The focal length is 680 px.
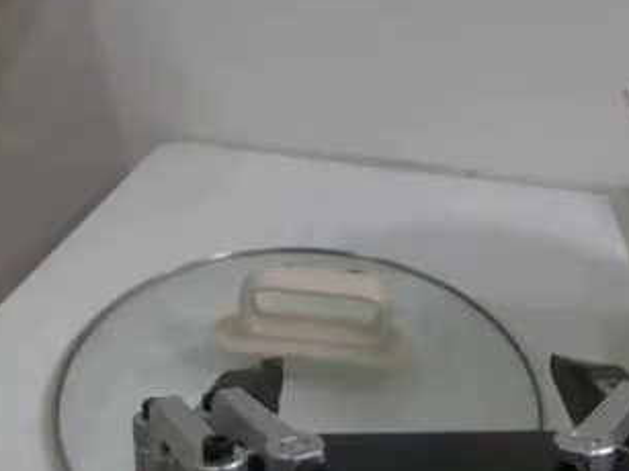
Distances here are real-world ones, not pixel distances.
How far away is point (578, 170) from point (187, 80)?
41.6 cm

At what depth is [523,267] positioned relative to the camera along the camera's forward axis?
21.44 inches

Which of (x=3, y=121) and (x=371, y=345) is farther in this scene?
(x=3, y=121)

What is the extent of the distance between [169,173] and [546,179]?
38.3 cm

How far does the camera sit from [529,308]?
49.2cm

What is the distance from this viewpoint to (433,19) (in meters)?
0.64

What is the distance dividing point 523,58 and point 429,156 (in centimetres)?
13.7

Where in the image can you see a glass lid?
(306,340)

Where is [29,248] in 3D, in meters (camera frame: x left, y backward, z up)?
(0.332, -0.830, -0.015)

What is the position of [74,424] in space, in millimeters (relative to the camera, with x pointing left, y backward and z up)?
(127, -379, -101)

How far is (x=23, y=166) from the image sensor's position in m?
0.78

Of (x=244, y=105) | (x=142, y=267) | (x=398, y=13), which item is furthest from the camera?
(x=244, y=105)

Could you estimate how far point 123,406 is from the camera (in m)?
0.39

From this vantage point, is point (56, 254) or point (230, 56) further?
point (230, 56)

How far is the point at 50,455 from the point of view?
14.25 inches

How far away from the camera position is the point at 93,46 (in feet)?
2.31

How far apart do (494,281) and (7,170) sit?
1.839 feet

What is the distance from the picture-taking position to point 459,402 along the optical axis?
39.9 cm
